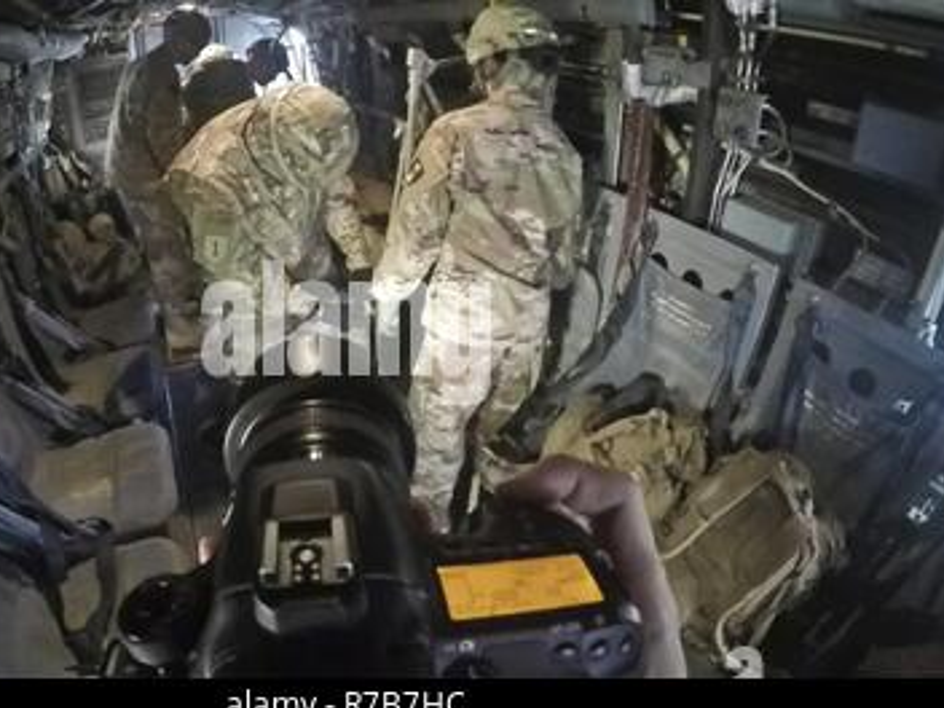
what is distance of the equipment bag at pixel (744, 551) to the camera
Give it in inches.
122.0 inches
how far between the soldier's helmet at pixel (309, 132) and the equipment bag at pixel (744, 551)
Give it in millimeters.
1679 millimeters
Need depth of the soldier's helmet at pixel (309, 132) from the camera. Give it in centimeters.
376.8 centimeters
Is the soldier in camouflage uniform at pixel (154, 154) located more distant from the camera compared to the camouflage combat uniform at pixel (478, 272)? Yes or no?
Yes
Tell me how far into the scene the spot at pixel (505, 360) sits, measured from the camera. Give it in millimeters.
3771 millimeters
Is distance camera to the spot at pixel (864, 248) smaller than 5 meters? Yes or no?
Yes
